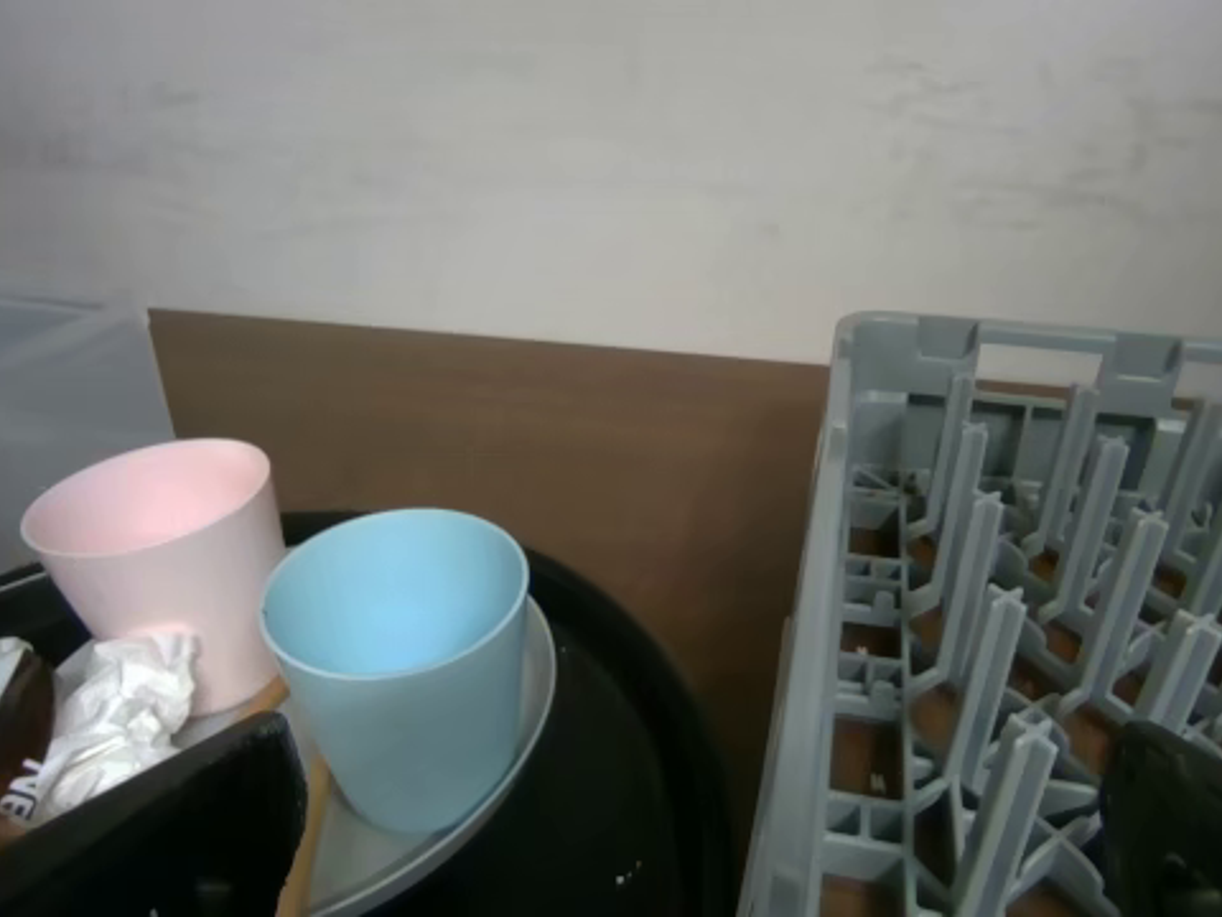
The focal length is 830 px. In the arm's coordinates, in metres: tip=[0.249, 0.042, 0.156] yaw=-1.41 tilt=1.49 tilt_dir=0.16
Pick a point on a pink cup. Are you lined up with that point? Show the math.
Pink cup: at (151, 559)
Spot straight below the gripper: below the picture
Error right in the picture ≈ -0.173 m
Error up in the picture ≈ 0.145 m
Picture right, in the arm's axes = (cos(yaw), sin(yaw)) = (cos(-1.41), sin(-1.41)) = (0.160, -0.987)
Picture up, in the arm's axes = (-sin(yaw), cos(yaw)) = (0.987, 0.160)
Move = error right * picture right + error up * picture up = -0.173 * (0.160, -0.987) + 0.145 * (0.987, 0.160) = (0.115, 0.194) m
New position = tip + move = (0.249, 0.042) + (0.115, 0.194) = (0.364, 0.236) m
Length of the move = sqrt(0.115^2 + 0.194^2) = 0.226 m
Lined up (within 0.02 m)? 0.226 >= 0.02, so no
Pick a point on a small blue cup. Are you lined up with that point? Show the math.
Small blue cup: at (395, 602)
Spot straight below the gripper: below the picture
Error right in the picture ≈ -0.100 m
Error up in the picture ≈ 0.152 m
Picture right, in the arm's axes = (cos(yaw), sin(yaw)) = (cos(-1.41), sin(-1.41)) = (0.160, -0.987)
Picture up, in the arm's axes = (-sin(yaw), cos(yaw)) = (0.987, 0.160)
Move = error right * picture right + error up * picture up = -0.100 * (0.160, -0.987) + 0.152 * (0.987, 0.160) = (0.134, 0.123) m
New position = tip + move = (0.249, 0.042) + (0.134, 0.123) = (0.383, 0.165) m
Length of the move = sqrt(0.134^2 + 0.123^2) = 0.182 m
Lined up (within 0.02 m)? 0.182 >= 0.02, so no
